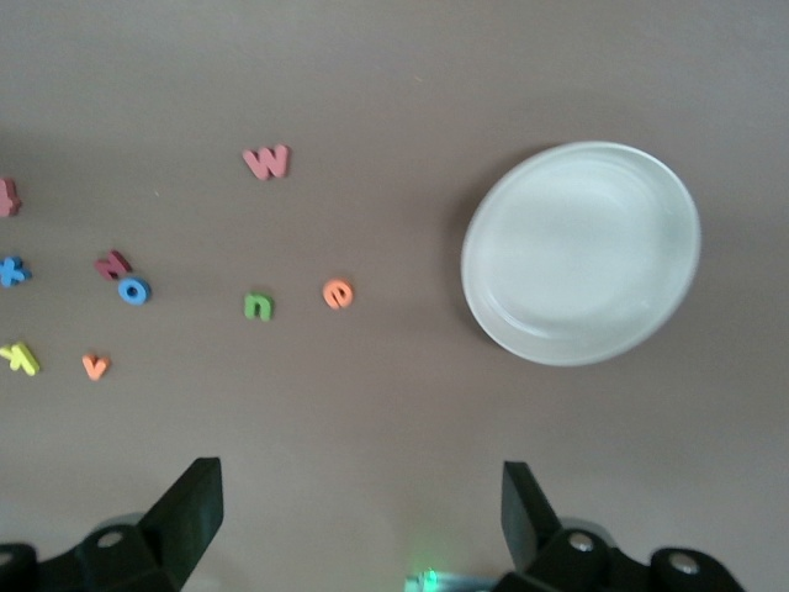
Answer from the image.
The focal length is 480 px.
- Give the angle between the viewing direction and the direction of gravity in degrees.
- About 23°.
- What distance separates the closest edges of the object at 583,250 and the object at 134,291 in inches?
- About 11.2 inches.
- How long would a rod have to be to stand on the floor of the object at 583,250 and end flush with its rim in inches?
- About 0.8 inches.
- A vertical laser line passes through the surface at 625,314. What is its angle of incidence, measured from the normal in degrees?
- About 24°.
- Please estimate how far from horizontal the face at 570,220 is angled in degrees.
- About 0°.
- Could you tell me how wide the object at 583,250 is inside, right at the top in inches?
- About 7.5 inches.
